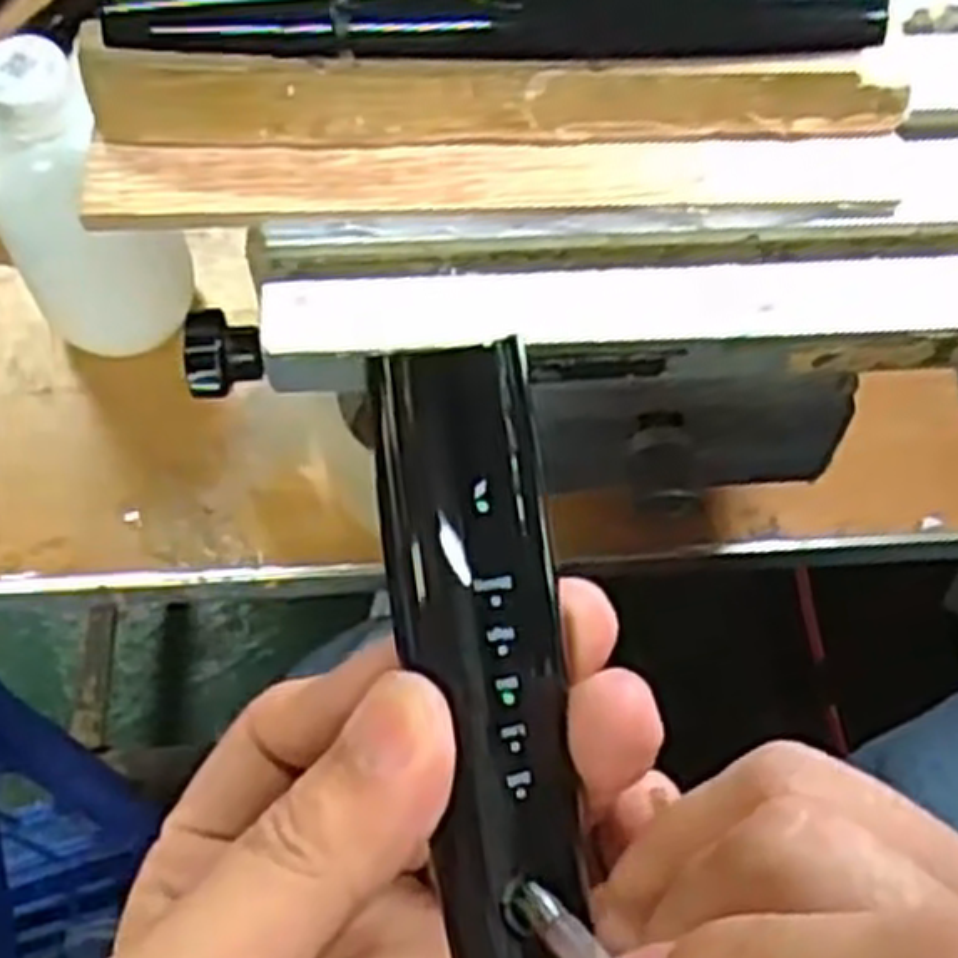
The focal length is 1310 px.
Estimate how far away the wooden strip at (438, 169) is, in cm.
30.8
